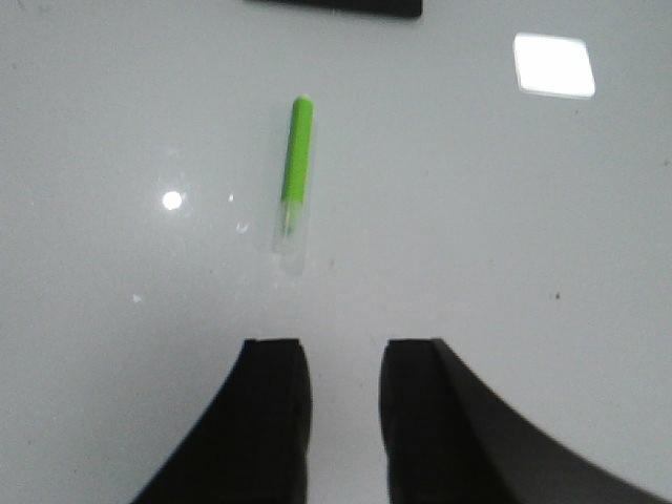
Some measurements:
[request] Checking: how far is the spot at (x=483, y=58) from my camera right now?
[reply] The spot at (x=483, y=58) has a depth from the camera of 44.0 cm.
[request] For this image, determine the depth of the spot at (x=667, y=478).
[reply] The spot at (x=667, y=478) appears at a camera distance of 29.7 cm.
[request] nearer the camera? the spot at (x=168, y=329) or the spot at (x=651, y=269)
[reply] Out of the spot at (x=168, y=329) and the spot at (x=651, y=269), closest to the camera is the spot at (x=168, y=329).
